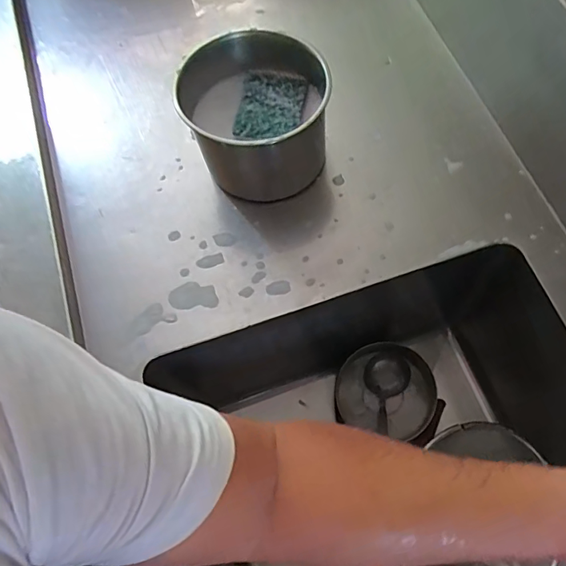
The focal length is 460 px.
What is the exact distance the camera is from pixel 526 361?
0.744 meters

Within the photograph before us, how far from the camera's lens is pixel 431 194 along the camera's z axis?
0.587 metres

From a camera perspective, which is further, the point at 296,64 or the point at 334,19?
the point at 334,19

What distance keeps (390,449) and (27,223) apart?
53.4 centimetres

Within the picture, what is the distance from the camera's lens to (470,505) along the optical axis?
11.48 inches

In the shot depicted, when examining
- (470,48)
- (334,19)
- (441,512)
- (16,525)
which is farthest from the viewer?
(334,19)

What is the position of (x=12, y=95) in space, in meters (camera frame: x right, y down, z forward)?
(-0.471, -0.326, 0.899)

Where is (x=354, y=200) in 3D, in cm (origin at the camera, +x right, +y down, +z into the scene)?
(9.5, -10.6, 59.8)

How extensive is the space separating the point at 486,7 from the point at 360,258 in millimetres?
408

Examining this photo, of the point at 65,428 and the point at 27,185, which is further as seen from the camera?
the point at 27,185

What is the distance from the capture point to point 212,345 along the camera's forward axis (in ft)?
1.771

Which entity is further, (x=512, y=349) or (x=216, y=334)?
(x=512, y=349)

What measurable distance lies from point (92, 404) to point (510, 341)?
0.707m

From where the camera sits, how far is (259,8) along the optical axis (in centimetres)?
77.5

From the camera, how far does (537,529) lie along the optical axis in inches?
11.31

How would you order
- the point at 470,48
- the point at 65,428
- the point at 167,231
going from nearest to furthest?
the point at 65,428
the point at 167,231
the point at 470,48

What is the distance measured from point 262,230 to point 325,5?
50.3cm

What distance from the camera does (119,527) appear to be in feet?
0.705

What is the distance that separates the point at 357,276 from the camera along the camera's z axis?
0.544 metres

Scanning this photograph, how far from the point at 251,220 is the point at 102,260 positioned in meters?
0.199

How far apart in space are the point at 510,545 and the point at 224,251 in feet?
1.414

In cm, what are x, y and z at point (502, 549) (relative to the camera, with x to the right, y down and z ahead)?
(15.4, 18.7, 29.1)

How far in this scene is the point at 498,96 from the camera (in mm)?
665
